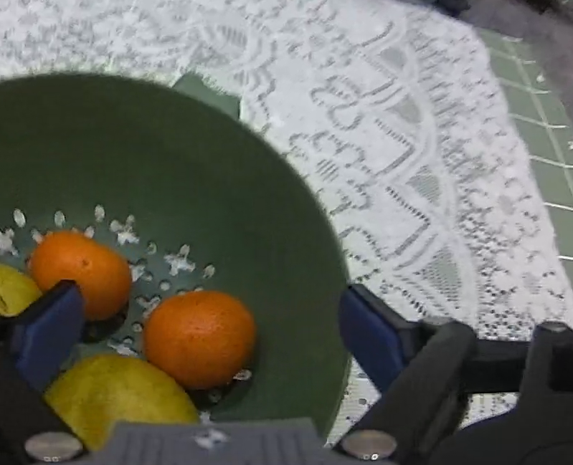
Question: Please tell me the depth of the spot at <87, 16> as seen from the camera.
Answer: The z-distance from the camera to the spot at <87, 16> is 36.8 centimeters.

Question: I'm checking: the spot at <66, 377> further than 8 centimeters from the camera? (Y/N)
Answer: Y

Question: What distance separates the spot at <475, 74> from the camera?
Answer: The estimated depth of the spot at <475, 74> from the camera is 46.9 centimeters.

